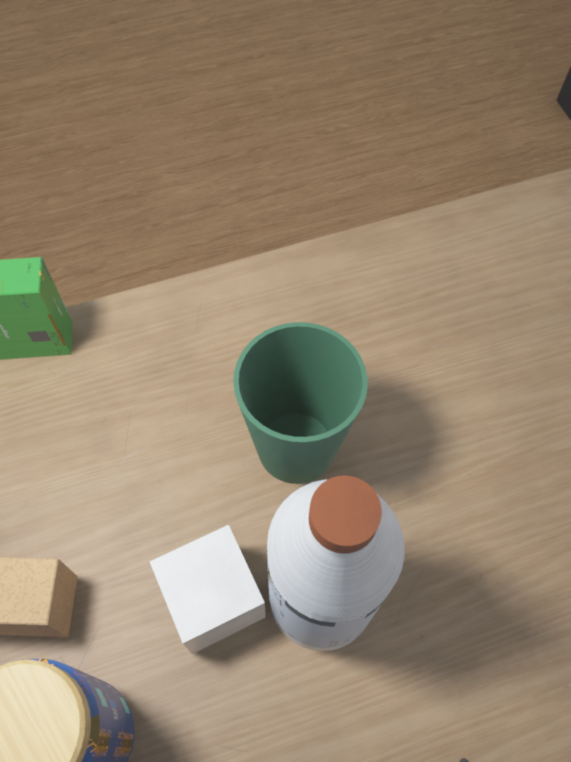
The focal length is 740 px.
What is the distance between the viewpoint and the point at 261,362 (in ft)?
1.49

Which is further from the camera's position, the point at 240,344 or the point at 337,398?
the point at 240,344

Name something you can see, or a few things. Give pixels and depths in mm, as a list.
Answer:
- bottle (331, 561): 322 mm

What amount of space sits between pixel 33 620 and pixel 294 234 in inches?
51.93

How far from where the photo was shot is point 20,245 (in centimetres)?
162.0

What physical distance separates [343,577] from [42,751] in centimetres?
15.1

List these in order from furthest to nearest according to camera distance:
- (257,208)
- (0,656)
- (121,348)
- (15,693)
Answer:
(257,208) > (121,348) > (0,656) > (15,693)

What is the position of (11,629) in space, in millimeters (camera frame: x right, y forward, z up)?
(-161, 434, -145)

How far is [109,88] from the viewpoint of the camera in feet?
6.03

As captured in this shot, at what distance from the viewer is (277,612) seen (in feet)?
1.39

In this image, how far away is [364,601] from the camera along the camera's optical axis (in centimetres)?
34.0

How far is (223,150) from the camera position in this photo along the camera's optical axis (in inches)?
68.92

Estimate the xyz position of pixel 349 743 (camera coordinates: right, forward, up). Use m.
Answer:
(0.037, 0.434, -0.212)

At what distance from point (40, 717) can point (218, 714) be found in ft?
0.46

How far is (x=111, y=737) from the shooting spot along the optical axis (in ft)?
1.22

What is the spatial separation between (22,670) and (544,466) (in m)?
0.35

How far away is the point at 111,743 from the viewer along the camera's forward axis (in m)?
0.37

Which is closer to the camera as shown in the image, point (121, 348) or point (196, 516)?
point (196, 516)
